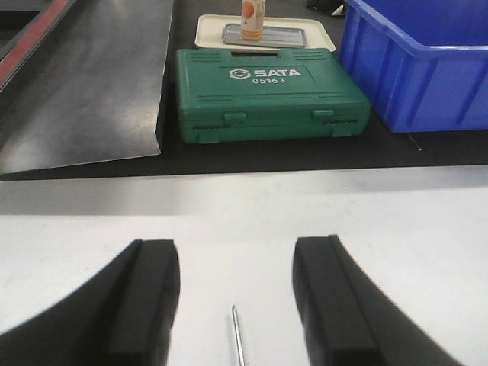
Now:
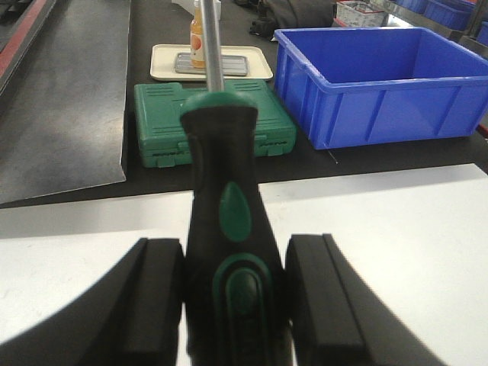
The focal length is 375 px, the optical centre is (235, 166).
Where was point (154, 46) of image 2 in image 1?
[200, 16]
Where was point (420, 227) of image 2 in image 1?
out of view
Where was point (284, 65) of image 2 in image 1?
[354, 33]
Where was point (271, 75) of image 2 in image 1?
[333, 49]
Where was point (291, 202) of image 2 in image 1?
[361, 195]
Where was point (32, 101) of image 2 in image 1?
[64, 66]
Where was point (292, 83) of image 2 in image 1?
[363, 54]
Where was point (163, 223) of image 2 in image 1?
[202, 210]
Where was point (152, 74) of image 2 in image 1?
[196, 43]
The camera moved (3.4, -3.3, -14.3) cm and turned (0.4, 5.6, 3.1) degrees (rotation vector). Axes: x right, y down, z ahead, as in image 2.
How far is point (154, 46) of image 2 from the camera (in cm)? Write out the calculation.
Same point in image 1: (200, 16)
Lens distortion: small
Without the rotation = (200, 16) rotated by (-0.4, -5.6, -3.1) degrees = (155, 20)
Disparity in y = 20 - 46 = -26 px
Pixels from centre = 20 - 166 = -146 px
Depth = (focal length * move down - pixels from centre * move ahead) / disparity = (375 * (-3.3) - (-146) * (-14.3)) / (-26) = (-1237.5 - 2087.8) / (-26) = -3325.3 / (-26) = 127.9 cm
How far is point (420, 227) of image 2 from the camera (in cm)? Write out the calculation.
Same point in image 1: out of view, so can't triangulate
Estimated depth ~ 76.9 cm
